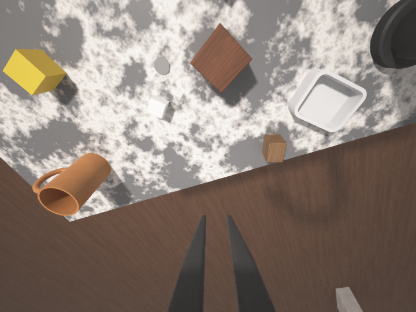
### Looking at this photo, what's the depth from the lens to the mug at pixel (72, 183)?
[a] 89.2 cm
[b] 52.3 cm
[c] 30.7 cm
c

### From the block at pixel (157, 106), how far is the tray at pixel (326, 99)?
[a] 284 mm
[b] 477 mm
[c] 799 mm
a

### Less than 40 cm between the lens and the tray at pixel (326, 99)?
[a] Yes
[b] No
a

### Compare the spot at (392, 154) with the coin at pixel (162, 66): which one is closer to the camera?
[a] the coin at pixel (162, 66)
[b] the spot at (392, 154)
a

